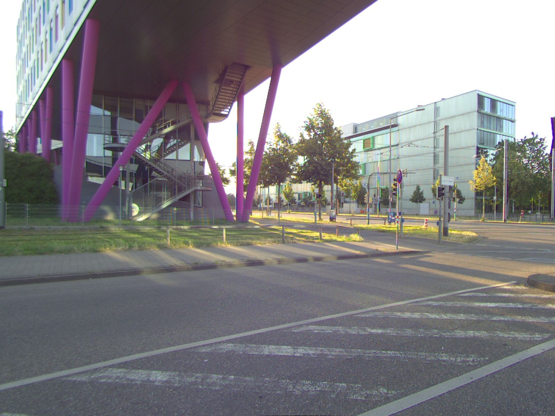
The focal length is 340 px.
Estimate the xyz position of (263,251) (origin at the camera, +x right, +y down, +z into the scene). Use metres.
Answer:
(-0.46, 1.43, 11.86)

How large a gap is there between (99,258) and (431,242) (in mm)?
14334

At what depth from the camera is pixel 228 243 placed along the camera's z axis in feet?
43.9

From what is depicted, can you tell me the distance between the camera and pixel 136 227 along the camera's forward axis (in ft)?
72.0

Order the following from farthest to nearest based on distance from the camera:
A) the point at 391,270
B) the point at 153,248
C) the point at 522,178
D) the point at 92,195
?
the point at 522,178
the point at 92,195
the point at 153,248
the point at 391,270

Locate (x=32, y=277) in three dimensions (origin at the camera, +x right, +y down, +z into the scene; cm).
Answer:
(-520, 143, 765)

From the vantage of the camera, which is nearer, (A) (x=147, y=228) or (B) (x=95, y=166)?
(A) (x=147, y=228)

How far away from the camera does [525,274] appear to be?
23.5 ft

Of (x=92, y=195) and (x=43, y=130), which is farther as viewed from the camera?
(x=43, y=130)

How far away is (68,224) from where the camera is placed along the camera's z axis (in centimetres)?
2127

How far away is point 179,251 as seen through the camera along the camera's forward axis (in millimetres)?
11132

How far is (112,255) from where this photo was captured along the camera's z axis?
10282 millimetres

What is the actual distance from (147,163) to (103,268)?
1040 inches

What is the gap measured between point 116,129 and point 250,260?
23.8 meters

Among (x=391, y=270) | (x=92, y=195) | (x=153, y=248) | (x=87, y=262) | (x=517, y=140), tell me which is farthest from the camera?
(x=517, y=140)

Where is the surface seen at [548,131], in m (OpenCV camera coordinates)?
(50.16, -13.57, 59.97)

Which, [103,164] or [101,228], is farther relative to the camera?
[103,164]

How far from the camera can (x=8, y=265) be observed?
28.4 feet

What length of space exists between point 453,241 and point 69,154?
27.1 meters

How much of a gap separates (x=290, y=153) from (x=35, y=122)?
100 ft

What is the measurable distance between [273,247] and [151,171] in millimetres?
26413

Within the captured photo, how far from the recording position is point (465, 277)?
25.3 ft

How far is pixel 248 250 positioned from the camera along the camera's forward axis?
1169cm
